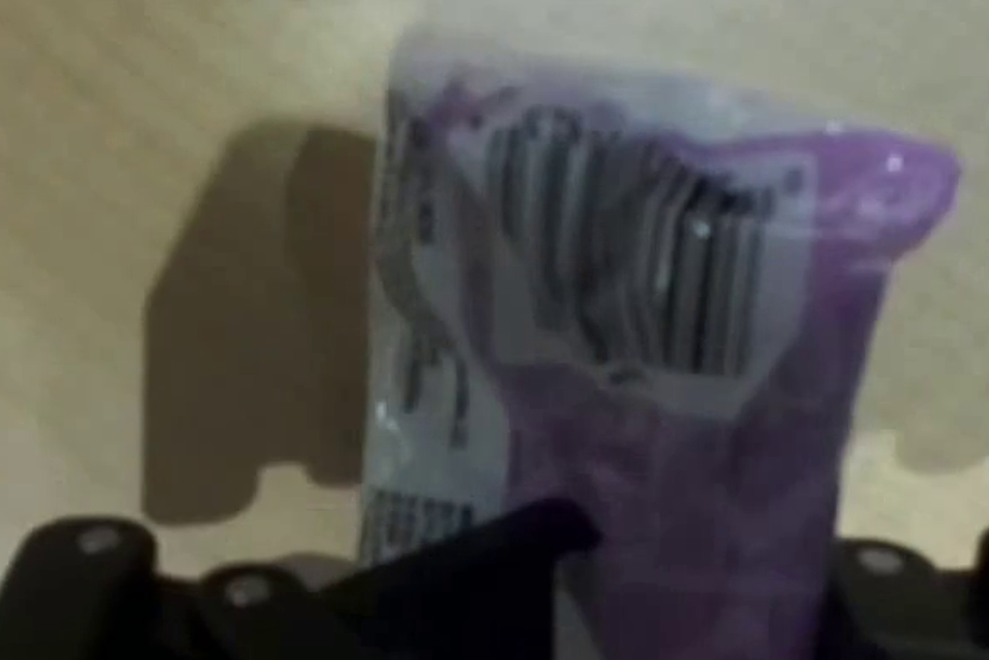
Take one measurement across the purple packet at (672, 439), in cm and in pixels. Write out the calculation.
Physical size ≈ 5.2 cm
Edge pixels: (372, 362), (839, 483)
Size in the image = sqrt((839 - 372)^2 + (483 - 362)^2) = 482 px
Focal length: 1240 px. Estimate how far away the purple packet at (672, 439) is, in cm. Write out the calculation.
Depth = focal length * physical size / size in the image = 1240 * 5.2 / 482 = 13.4 cm
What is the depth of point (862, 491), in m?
0.176
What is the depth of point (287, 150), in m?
0.161
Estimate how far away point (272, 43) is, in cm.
15.8
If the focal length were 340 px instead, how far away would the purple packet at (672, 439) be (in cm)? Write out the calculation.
Depth = focal length * physical size / size in the image = 340 * 5.2 / 482 = 3.7 cm
